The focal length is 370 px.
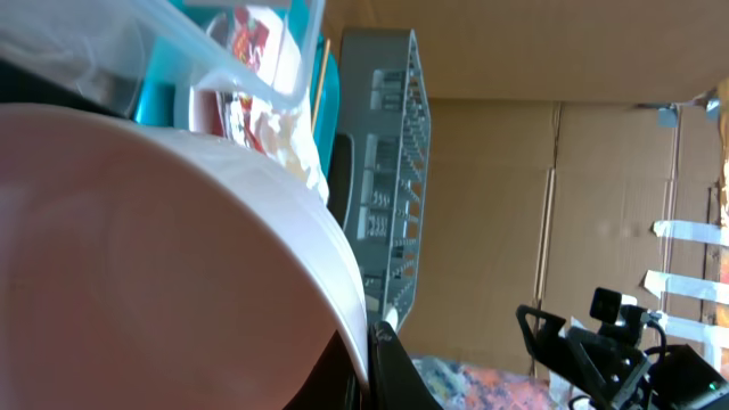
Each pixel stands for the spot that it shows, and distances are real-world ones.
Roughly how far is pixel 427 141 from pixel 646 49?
19.82 inches

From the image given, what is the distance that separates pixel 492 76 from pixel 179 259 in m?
0.976

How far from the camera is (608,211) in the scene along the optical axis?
1052 millimetres

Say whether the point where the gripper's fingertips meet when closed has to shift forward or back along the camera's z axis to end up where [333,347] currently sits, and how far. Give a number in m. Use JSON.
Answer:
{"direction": "back", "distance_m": 0.021}

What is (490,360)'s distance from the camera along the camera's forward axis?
1.059 m

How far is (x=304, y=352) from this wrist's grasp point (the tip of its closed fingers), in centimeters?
3.4

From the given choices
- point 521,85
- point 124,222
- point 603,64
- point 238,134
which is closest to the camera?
point 124,222

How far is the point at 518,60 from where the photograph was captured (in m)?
0.856

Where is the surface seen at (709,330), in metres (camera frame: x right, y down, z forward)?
(0.931, 0.338, 0.995)

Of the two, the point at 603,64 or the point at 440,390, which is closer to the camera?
the point at 603,64

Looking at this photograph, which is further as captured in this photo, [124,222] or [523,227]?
[523,227]

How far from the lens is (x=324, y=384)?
0.061 m

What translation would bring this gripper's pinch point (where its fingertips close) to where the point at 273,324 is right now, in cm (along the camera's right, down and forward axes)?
(-2.9, 0.5, 2.8)

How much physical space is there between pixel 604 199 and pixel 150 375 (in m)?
1.204

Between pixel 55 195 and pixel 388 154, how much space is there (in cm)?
44.9

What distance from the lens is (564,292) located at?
104.7 centimetres

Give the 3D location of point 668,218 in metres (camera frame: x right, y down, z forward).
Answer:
(0.844, 0.033, 1.021)

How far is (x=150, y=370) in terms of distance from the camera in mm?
127

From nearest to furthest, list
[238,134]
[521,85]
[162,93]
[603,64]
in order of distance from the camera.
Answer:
[162,93]
[238,134]
[603,64]
[521,85]

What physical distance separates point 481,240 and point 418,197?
25.7 cm

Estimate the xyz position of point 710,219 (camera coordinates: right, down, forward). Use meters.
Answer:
(0.941, 0.035, 1.000)

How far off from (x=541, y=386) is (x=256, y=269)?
3.803ft

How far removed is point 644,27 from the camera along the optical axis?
27.15 inches

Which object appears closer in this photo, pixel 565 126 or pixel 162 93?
pixel 162 93

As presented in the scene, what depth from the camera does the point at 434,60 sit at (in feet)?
2.915

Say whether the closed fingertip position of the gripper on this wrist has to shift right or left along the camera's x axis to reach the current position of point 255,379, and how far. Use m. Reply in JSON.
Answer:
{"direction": "left", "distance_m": 0.037}

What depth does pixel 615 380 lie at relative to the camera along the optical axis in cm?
38.2
